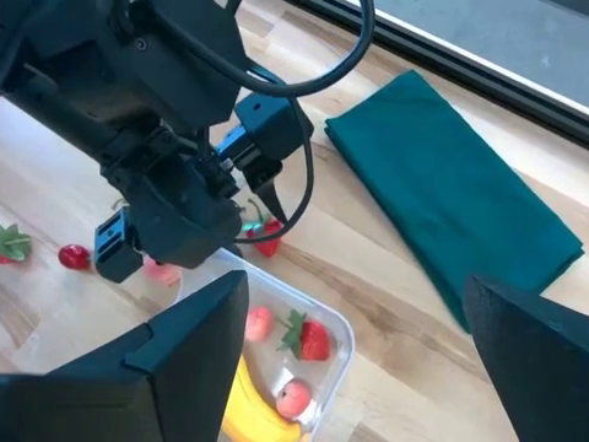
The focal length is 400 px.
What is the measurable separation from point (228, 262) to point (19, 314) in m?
0.201

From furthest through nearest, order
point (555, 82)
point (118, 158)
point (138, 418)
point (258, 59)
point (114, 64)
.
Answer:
point (555, 82), point (258, 59), point (118, 158), point (114, 64), point (138, 418)

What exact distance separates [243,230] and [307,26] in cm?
23.8

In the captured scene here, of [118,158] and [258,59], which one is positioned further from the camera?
[258,59]

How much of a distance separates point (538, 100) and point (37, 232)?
0.502 m

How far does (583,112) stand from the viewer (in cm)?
35.2

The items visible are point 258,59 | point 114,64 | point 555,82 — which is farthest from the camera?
point 555,82

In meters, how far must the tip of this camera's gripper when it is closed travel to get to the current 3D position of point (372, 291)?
0.248

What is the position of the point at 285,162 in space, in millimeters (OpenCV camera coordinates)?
(-8, -57, 396)

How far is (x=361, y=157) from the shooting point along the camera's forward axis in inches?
14.56

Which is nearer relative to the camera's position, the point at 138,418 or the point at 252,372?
the point at 138,418

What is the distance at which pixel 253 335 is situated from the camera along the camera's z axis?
1.136 ft

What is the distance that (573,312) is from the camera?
2.98 inches

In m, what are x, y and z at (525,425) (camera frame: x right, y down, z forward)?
(0.048, 0.042, 0.078)

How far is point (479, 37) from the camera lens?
1338mm

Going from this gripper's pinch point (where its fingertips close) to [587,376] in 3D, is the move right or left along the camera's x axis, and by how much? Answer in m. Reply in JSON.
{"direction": "right", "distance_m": 0.028}

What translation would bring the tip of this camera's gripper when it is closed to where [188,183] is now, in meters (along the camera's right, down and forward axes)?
(-0.081, -0.040, 0.130)

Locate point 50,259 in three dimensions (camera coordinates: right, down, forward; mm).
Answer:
(-231, 37, 401)

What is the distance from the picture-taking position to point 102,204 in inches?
16.15

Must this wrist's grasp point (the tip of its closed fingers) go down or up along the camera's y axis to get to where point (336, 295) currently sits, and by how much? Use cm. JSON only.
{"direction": "down", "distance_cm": 4.7}

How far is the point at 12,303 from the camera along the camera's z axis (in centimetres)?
39.3

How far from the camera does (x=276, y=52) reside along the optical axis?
43.5 centimetres

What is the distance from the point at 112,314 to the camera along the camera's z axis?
14.80 inches

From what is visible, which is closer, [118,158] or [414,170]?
[118,158]

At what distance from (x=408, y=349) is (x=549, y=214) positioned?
0.170m

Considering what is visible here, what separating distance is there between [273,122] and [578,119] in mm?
293

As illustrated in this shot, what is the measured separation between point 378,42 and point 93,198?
33.2cm
